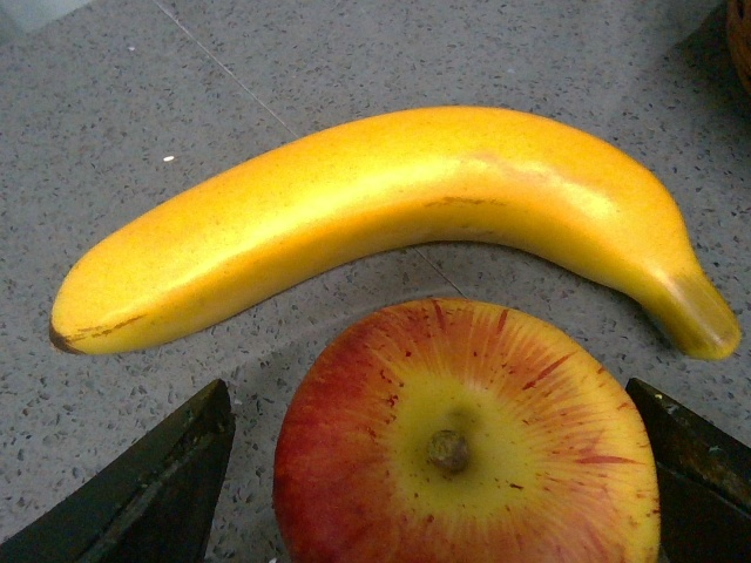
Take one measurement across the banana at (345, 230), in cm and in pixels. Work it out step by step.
Real span ~ 15.4 cm
Edges: (119, 229), (686, 233)
Span in pixels = sqrt((686 - 119)**2 + (233 - 229)**2) = 567 px
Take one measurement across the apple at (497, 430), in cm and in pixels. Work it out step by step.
Real span ~ 6.0 cm
Edges: (281, 430), (644, 430)
Span in pixels = 644 - 281 = 363 px
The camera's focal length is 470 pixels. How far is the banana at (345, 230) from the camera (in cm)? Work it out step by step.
Distance = focal length * real span / span in pixels = 470 * 15.4 / 567 = 12.8 cm
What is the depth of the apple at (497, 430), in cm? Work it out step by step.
Distance = focal length * real span / span in pixels = 470 * 6.0 / 363 = 7.8 cm
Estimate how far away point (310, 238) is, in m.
0.129
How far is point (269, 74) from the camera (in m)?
0.201
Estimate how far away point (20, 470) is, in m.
0.134
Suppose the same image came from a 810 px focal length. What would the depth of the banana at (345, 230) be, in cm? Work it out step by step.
Distance = focal length * real span / span in pixels = 810 * 15.4 / 567 = 22.0 cm
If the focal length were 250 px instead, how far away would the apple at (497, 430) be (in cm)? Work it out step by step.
Distance = focal length * real span / span in pixels = 250 * 6.0 / 363 = 4.1 cm
